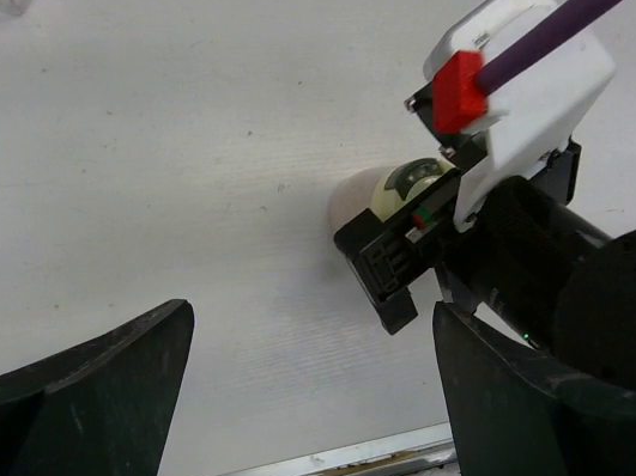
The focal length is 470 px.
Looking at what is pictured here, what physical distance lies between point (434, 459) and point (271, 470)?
0.441ft

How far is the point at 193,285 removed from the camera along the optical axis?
33.4cm

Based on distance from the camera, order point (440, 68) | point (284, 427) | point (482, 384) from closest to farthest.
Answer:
point (482, 384) → point (440, 68) → point (284, 427)

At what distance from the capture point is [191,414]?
33.1 centimetres

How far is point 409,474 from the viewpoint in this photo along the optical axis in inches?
14.63

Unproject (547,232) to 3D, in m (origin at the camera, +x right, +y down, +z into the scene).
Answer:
(0.092, -0.002, 0.186)

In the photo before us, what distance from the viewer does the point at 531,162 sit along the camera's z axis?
179 mm

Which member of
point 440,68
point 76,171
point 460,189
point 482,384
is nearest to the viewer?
point 482,384

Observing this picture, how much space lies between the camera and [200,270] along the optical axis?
336mm

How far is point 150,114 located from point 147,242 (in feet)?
0.292

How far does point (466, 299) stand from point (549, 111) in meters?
0.105

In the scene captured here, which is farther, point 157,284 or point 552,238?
point 157,284

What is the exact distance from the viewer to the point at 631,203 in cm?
42.5

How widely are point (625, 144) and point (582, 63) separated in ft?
1.132

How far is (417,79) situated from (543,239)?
0.767 feet

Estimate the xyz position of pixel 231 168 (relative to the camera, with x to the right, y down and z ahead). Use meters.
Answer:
(-0.062, -0.050, 0.343)

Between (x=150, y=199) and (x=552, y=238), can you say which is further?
(x=150, y=199)

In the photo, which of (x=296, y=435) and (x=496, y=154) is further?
(x=296, y=435)

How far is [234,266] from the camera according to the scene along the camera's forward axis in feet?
1.120

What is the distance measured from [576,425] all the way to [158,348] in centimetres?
9.8

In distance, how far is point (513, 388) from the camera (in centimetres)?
8.4

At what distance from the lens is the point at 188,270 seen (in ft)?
1.095

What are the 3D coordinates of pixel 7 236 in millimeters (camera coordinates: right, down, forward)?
(-202, -1, 308)
